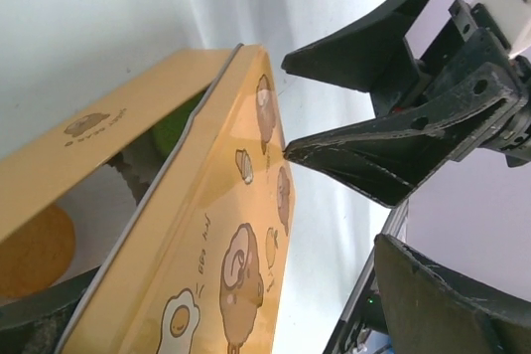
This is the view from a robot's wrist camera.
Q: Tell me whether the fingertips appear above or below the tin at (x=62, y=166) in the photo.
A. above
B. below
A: B
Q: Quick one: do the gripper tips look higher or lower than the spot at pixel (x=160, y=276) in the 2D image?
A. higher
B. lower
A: A
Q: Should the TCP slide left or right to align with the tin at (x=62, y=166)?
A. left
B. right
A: A
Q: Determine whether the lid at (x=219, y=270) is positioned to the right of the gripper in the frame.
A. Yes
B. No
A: B
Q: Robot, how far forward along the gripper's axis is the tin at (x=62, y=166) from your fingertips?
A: 12 millimeters.
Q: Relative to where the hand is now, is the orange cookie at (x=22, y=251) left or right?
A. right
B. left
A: B
